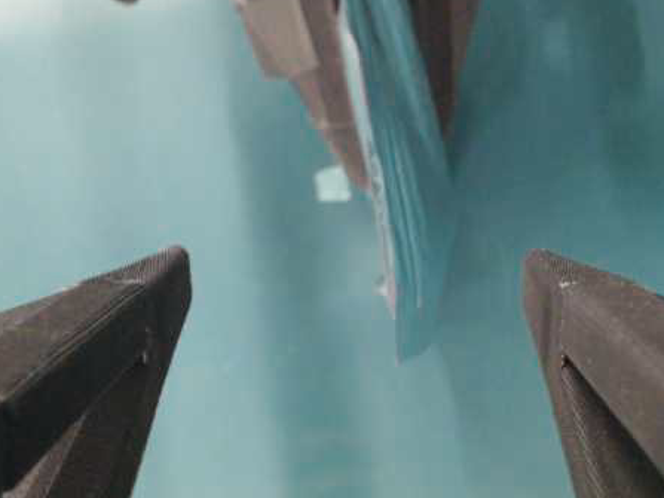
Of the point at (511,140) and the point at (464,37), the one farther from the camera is the point at (511,140).
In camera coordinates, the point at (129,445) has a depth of 13.1 centimetres.
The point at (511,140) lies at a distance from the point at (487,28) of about 4.4 centimetres.
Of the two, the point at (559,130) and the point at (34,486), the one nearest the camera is the point at (34,486).
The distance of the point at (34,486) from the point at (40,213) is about 26.4 centimetres.
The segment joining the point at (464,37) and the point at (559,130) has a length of 8.2 centimetres.
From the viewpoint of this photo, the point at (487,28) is 36.9 centimetres away.
